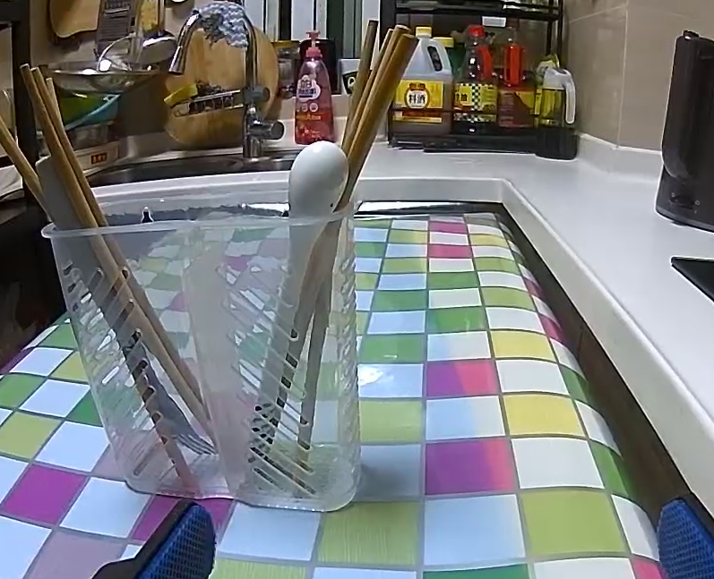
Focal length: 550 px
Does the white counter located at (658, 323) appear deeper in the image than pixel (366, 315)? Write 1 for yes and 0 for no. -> 0
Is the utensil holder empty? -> No, it has utensils in it.
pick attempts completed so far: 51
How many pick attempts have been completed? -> 51 pick attempts have been completed so far.
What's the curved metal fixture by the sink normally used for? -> Running water for washing.
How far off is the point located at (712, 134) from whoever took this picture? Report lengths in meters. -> 0.544
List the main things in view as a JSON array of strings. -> ["clear plastic utensil holder", "chopsticks", "white spoon", "fork", "checkered table surface", "faucet", "sink", "pink pump bottle", "bottles on a black rack", "round wooden board", "white counter", "black appliance"]
